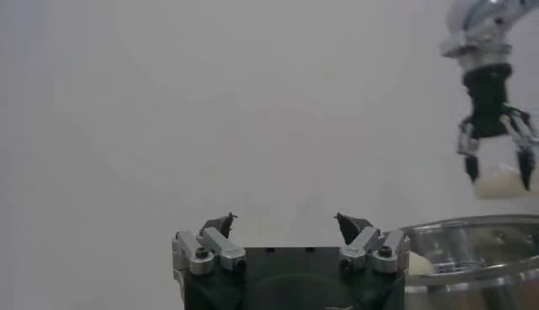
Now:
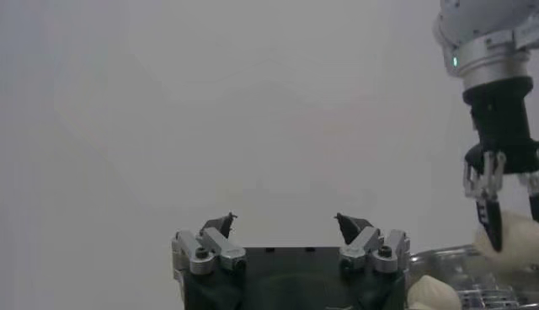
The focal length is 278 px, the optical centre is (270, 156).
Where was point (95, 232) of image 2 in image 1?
[71, 213]
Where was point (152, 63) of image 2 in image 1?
[129, 37]
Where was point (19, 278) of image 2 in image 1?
out of view
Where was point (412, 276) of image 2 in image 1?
hidden
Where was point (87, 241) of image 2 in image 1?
[62, 222]
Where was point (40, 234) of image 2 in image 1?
[11, 216]
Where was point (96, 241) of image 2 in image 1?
[72, 222]
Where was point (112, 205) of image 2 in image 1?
[88, 185]
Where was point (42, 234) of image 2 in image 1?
[13, 216]
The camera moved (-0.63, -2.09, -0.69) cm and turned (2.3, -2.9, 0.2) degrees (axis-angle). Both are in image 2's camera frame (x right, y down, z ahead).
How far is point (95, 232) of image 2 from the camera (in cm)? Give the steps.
In image 1: (71, 213)
Lens distortion: small
With the camera's turn undone = (71, 213) rotated by (-2.3, 2.9, -0.2) degrees = (90, 223)
Shift in y = 223 - 232 = -9 px, too small to triangulate
Estimated depth ≈ 58.9 cm
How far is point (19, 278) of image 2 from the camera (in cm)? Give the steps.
In image 1: out of view, so can't triangulate
Estimated depth ≈ 56.8 cm
